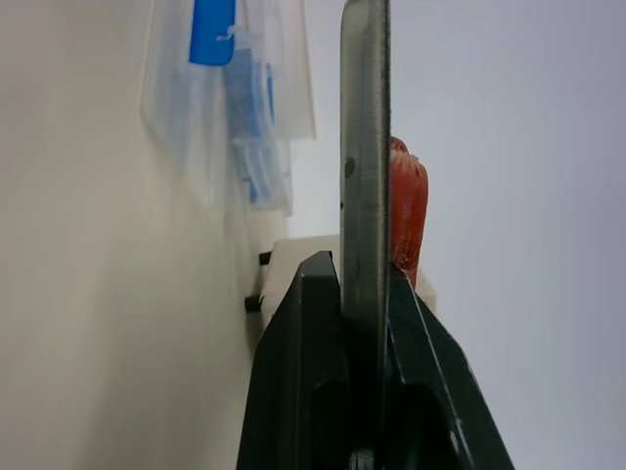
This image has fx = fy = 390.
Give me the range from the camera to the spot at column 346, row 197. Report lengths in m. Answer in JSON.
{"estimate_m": 0.061}
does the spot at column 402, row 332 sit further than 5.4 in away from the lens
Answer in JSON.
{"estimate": false}
